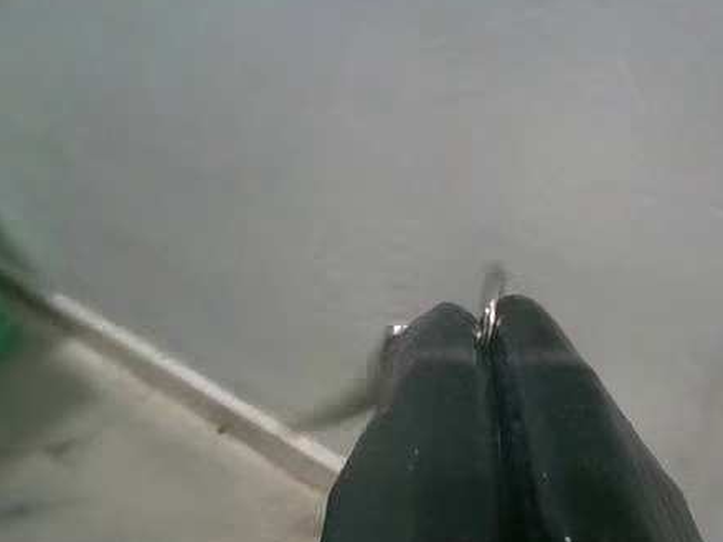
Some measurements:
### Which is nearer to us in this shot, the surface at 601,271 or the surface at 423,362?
surface at 423,362

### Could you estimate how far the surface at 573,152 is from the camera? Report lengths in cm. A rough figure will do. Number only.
40

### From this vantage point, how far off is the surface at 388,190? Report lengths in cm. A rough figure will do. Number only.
51

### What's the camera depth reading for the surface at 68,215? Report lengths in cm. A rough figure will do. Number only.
92

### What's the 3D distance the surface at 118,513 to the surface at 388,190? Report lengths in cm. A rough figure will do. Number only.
66

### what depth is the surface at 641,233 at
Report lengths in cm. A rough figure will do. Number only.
40

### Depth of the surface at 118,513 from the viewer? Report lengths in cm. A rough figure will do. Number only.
93

